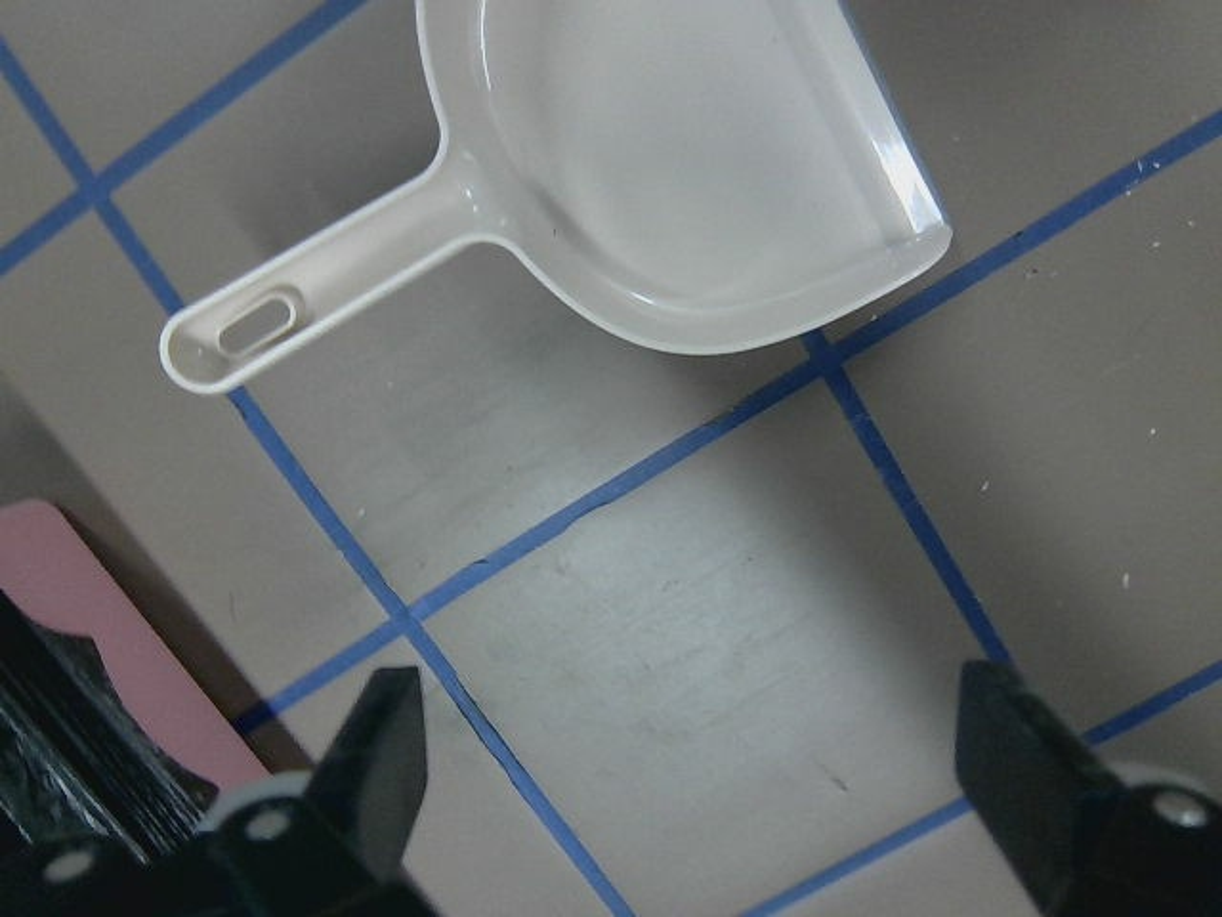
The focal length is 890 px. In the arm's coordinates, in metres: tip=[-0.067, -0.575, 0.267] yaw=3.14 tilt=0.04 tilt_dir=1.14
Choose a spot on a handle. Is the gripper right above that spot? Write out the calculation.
Handle: at (273, 310)
Going straight down, the gripper lands at: (673, 404)
Gap right in the picture: about -0.148 m
Gap up in the picture: about 0.052 m
Picture right, in the arm's axes = (cos(yaw), sin(yaw)) = (cos(3.14), sin(3.14)) = (-1.000, 0.002)
Picture up, in the arm's axes = (-sin(yaw), cos(yaw)) = (-0.002, -1.000)
Move = gap right * picture right + gap up * picture up = -0.148 * (-1.000, 0.002) + 0.052 * (-0.002, -1.000) = (0.148, -0.052) m
Target = tip + move = (-0.067, -0.575) + (0.148, -0.052) = (0.081, -0.627) m
Length of the move = sqrt(0.148^2 + (-0.052)^2) = 0.157 m
Lined up (within 0.02 m)? 0.157 >= 0.02, so no
